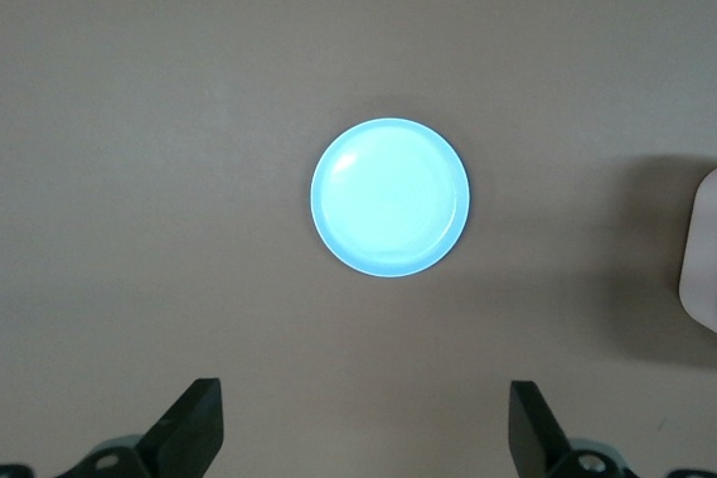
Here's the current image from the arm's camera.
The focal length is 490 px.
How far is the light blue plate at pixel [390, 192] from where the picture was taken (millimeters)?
585
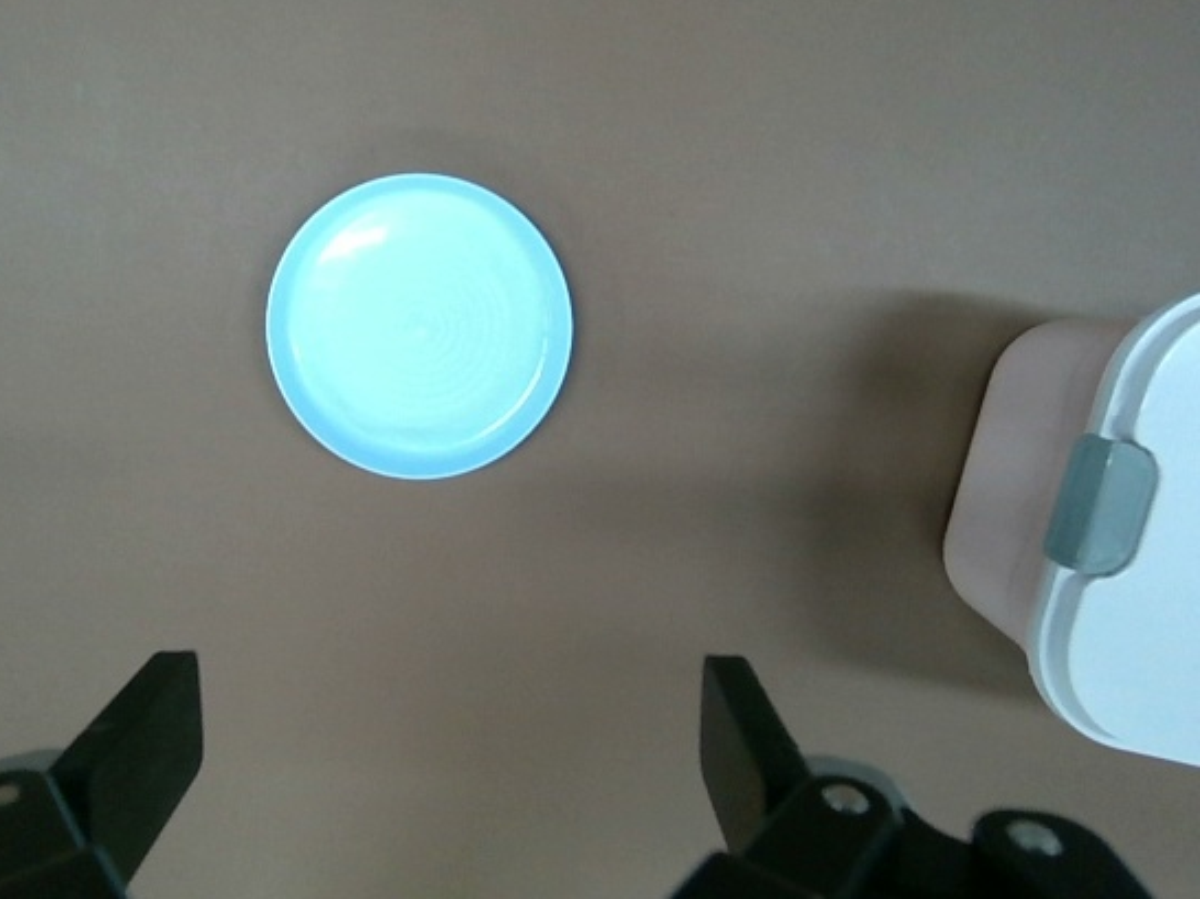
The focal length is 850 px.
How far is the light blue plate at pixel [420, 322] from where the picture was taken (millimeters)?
532
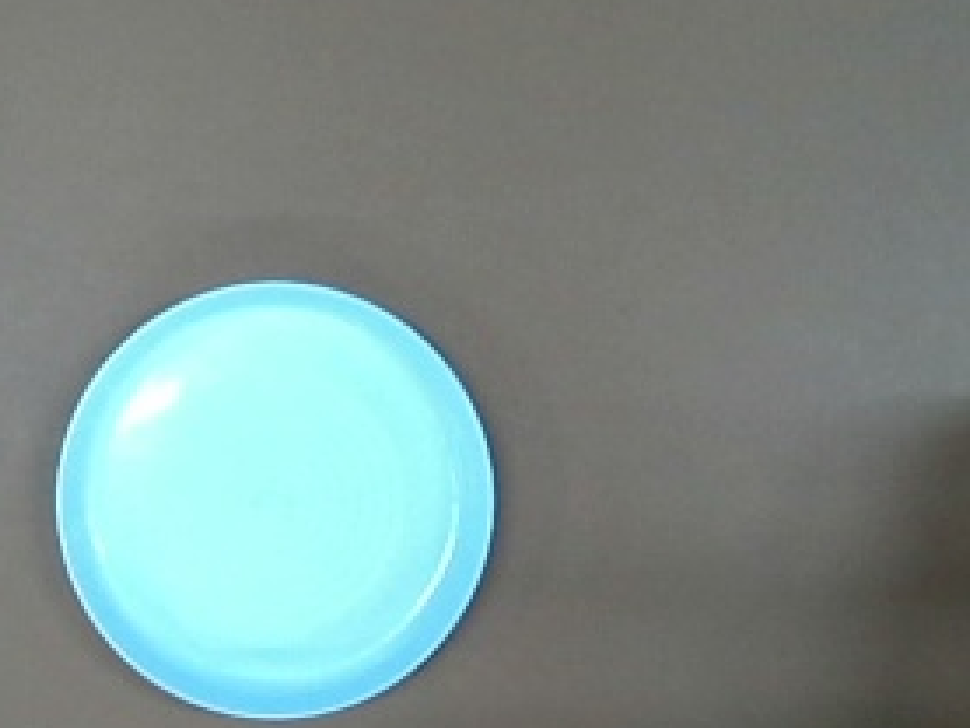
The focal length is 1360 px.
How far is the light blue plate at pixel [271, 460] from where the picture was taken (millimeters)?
589
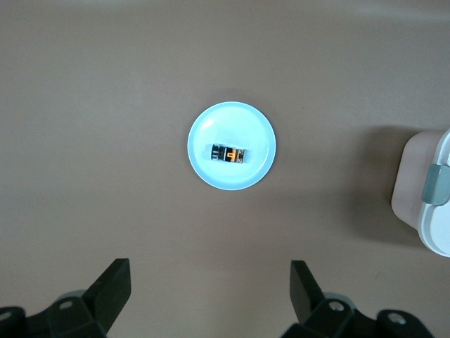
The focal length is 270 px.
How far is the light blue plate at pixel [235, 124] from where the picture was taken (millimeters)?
581
